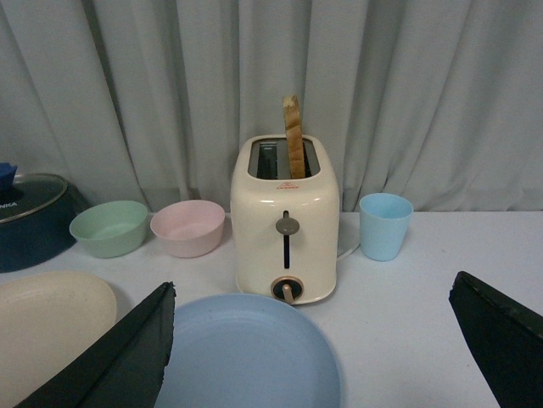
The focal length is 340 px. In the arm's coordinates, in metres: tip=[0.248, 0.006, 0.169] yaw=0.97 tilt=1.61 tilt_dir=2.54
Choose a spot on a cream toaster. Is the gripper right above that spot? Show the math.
Cream toaster: pixel (285, 217)
Going straight down, the gripper lands: below the image
Error right in the image ≈ 0.001 m
Error up in the image ≈ 0.230 m
Image right, in the arm's axes = (cos(yaw), sin(yaw)) = (cos(0.97), sin(0.97)) = (0.565, 0.825)
Image up, in the arm's axes = (-sin(yaw), cos(yaw)) = (-0.825, 0.565)
Move = error right × image right + error up × image up = 0.001 × (0.565, 0.825) + 0.230 × (-0.825, 0.565) = (-0.189, 0.131) m
Goal = tip + move = (0.248, 0.006) + (-0.189, 0.131) = (0.059, 0.137) m
Length of the move = √((-0.189)² + 0.131²) = 0.230 m
Lined up (within 0.02 m)? 0.230 ≥ 0.02, so no
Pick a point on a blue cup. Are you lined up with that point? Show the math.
Blue cup: pixel (382, 229)
Going straight down, the gripper lands: below the image
Error right in the image ≈ 0.139 m
Error up in the image ≈ 0.331 m
Image right, in the arm's axes = (cos(yaw), sin(yaw)) = (cos(0.97), sin(0.97)) = (0.565, 0.825)
Image up, in the arm's axes = (-sin(yaw), cos(yaw)) = (-0.825, 0.565)
Move = error right × image right + error up × image up = 0.139 × (0.565, 0.825) + 0.331 × (-0.825, 0.565) = (-0.195, 0.302) m
Goal = tip + move = (0.248, 0.006) + (-0.195, 0.302) = (0.053, 0.308) m
Length of the move = √((-0.195)² + 0.302²) = 0.359 m
Lined up (within 0.02 m)? 0.359 ≥ 0.02, so no
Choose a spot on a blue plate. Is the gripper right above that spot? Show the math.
Blue plate: pixel (246, 350)
Going straight down, the gripper lands: below the image
Error right in the image ≈ -0.045 m
Error up in the image ≈ 0.179 m
Image right, in the arm's axes = (cos(yaw), sin(yaw)) = (cos(0.97), sin(0.97)) = (0.565, 0.825)
Image up, in the arm's axes = (-sin(yaw), cos(yaw)) = (-0.825, 0.565)
Move = error right × image right + error up × image up = -0.045 × (0.565, 0.825) + 0.179 × (-0.825, 0.565) = (-0.173, 0.064) m
Goal = tip + move = (0.248, 0.006) + (-0.173, 0.064) = (0.075, 0.070) m
Length of the move = √((-0.173)² + 0.064²) = 0.184 m
Lined up (within 0.02 m)? 0.184 ≥ 0.02, so no
